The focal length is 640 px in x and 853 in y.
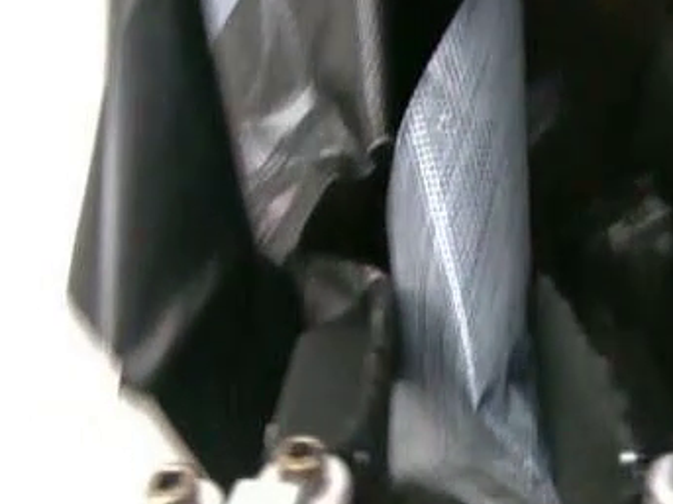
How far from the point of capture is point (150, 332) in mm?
191

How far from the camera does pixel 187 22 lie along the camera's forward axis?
21.1cm

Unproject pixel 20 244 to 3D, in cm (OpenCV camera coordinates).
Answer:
(-10.5, -0.1, 22.8)

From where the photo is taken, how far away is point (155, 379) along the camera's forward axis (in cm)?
19.0

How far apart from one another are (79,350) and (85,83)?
73 mm

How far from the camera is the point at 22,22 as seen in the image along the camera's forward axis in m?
0.242

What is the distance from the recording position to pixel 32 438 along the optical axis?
0.219 meters

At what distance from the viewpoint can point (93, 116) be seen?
0.811ft

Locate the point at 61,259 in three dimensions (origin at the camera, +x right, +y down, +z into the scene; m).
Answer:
(-0.094, 0.003, 0.233)

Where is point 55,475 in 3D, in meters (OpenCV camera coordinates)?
(-0.092, 0.056, 0.220)

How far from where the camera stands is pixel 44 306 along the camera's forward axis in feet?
0.748

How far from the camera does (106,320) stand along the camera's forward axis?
189 mm

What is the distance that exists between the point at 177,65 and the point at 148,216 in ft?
0.124

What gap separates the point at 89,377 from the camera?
0.230 meters
